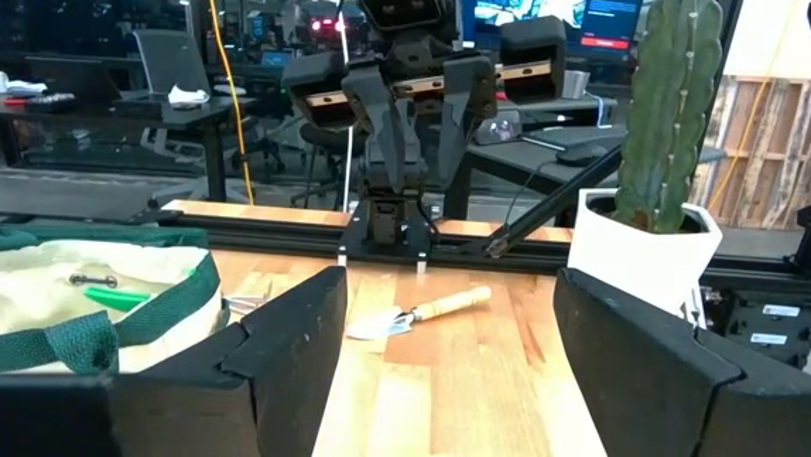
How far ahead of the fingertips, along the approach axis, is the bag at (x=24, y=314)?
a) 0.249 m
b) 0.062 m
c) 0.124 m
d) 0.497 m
c
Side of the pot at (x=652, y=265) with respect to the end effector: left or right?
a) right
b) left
a
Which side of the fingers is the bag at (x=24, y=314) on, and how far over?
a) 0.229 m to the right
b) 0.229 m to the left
b
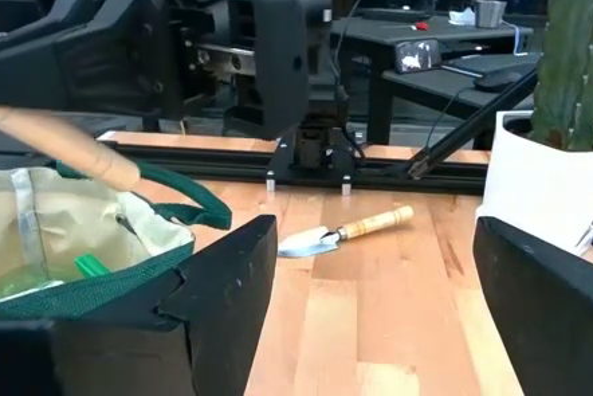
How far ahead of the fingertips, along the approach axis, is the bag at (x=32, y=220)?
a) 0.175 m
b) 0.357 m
a
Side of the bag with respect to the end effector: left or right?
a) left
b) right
a
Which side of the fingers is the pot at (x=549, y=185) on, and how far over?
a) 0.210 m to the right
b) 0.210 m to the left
a
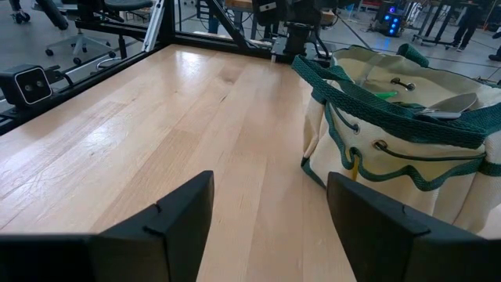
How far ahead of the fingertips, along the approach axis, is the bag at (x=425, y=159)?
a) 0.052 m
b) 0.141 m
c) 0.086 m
a
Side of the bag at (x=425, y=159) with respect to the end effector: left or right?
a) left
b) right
b
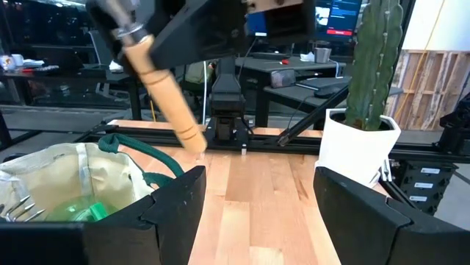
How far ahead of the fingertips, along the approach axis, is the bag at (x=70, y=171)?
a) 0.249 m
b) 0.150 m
b
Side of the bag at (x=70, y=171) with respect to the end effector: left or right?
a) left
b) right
a
